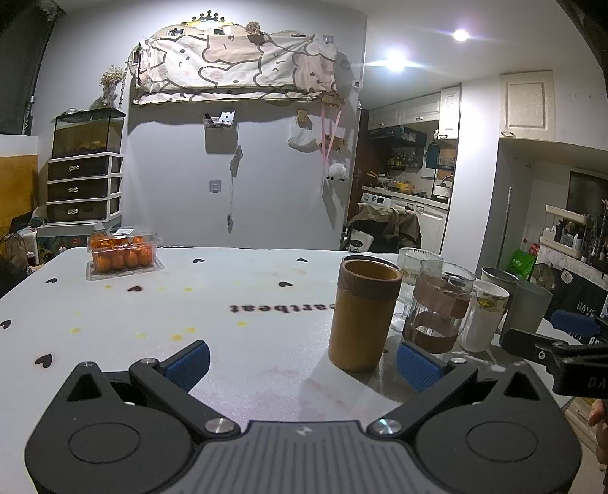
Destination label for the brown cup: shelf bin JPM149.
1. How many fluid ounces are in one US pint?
16 fluid ounces
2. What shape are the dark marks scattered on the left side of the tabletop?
The dark marks are shaped like hearts.
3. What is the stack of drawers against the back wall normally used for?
It is normally used for storing household items.
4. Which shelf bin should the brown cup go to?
The brown cup should go to shelf bin JPM149.
5. Give me the direct distance from the white table near x=151, y=311 to the surface at x=429, y=132. Report lengths in millimeters. Just the number.
3176
6. Depth-wise, the white table near x=151, y=311 or the surface at x=429, y=132: which comes first?
white table near x=151, y=311
7. How far from the camera would you say the surface at x=156, y=461 is? Report lengths in millimeters. Just the number.
43
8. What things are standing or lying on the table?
Several cups and glasses, and a clear container of orange fruit.
